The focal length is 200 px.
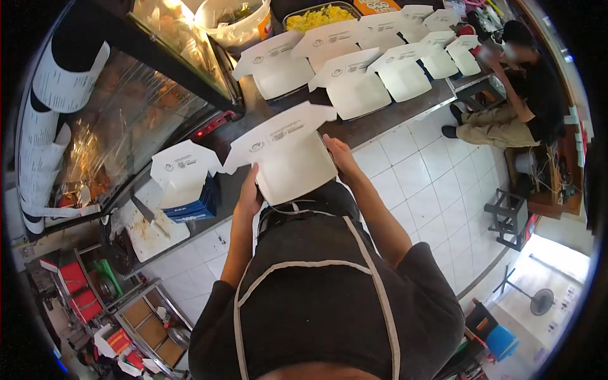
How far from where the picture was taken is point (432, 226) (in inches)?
55.93

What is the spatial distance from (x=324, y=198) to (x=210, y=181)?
354mm

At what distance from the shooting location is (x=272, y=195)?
1.779 ft

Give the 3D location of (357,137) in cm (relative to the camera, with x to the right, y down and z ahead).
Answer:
(17.8, -16.6, 61.8)

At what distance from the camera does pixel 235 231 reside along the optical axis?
0.420 metres

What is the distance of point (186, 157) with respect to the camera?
1.740 ft

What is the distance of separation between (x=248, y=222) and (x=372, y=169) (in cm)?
117.7

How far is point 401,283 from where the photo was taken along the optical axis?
20.4 cm

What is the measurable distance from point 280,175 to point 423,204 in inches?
54.32

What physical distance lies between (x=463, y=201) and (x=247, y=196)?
6.106 ft

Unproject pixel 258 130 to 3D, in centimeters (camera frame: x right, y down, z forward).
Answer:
(-8.6, -10.8, 35.2)

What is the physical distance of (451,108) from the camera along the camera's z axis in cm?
131.5

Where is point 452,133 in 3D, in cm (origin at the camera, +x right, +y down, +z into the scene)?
(128.8, -46.3, 127.0)

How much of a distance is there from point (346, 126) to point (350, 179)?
0.802 feet

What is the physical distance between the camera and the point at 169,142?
0.505 m

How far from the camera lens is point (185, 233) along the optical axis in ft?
2.132

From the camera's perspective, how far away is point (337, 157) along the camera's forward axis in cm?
43.7

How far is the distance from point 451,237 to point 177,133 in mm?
2143
